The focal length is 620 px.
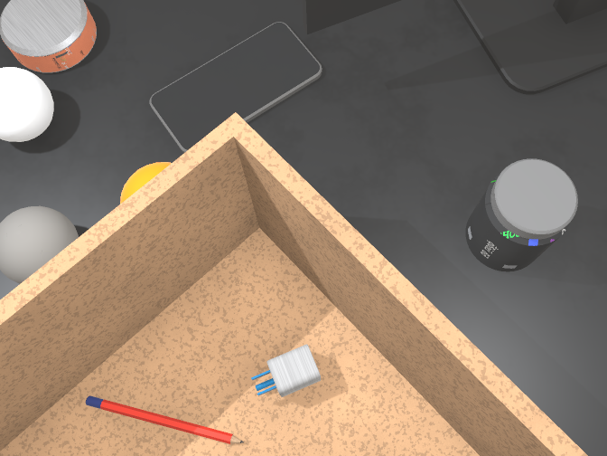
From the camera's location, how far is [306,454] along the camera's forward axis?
48.0 cm

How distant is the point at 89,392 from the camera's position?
0.502 m

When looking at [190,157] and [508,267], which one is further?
[508,267]

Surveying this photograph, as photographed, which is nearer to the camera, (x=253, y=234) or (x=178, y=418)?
(x=178, y=418)

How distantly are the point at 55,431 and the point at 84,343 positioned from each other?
0.093m

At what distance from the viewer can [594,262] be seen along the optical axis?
20.81 inches

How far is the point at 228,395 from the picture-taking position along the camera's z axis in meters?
0.497

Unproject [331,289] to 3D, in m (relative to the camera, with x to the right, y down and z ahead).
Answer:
(0.022, 0.048, 0.480)

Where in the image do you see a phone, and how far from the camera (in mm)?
[236,84], 592 mm

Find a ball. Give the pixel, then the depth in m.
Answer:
(31, 241), 0.482 m

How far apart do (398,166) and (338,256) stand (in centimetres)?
20.2

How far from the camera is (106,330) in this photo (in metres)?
0.467

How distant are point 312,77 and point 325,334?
24.7 cm

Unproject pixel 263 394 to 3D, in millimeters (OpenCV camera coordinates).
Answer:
(-32, 134, 497)

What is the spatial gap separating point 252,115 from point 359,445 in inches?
12.10

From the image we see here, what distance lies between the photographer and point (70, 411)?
497mm

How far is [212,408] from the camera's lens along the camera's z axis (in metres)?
0.494

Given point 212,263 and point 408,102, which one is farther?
point 408,102

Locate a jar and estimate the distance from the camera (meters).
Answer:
(521,214), 0.444 meters

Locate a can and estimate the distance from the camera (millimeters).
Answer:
(48, 33), 586 millimeters

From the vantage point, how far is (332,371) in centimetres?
50.1
